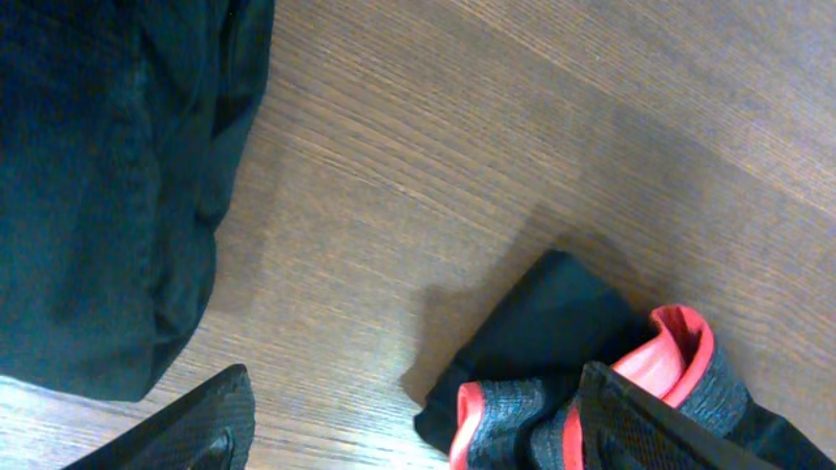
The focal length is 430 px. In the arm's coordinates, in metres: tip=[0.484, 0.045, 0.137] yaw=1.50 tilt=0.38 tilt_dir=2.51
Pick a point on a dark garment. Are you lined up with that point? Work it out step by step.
Dark garment: at (135, 76)
Going straight down, the gripper lands at: (363, 261)
Error right in the picture ~ -0.086 m
Error up in the picture ~ 0.082 m
Picture right, in the arm's axes = (cos(yaw), sin(yaw)) = (cos(1.50), sin(1.50)) = (0.071, 0.997)
Picture up, in the arm's axes = (-sin(yaw), cos(yaw)) = (-0.997, 0.071)
Move = error right * picture right + error up * picture up = -0.086 * (0.071, 0.997) + 0.082 * (-0.997, 0.071) = (-0.088, -0.080) m
Goal = tip + move = (0.484, 0.045) + (-0.088, -0.080) = (0.396, -0.035) m
Length of the move = sqrt((-0.088)**2 + (-0.080)**2) = 0.119 m
Lined up (within 0.02 m)? 0.119 >= 0.02, so no
